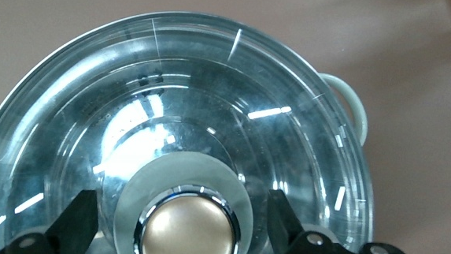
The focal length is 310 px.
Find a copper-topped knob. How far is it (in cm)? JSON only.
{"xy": [185, 235], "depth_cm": 13.8}
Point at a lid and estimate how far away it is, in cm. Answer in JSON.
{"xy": [183, 95], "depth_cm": 20.3}
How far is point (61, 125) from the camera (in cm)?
19.2
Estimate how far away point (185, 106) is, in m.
0.20
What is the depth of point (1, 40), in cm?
31.9
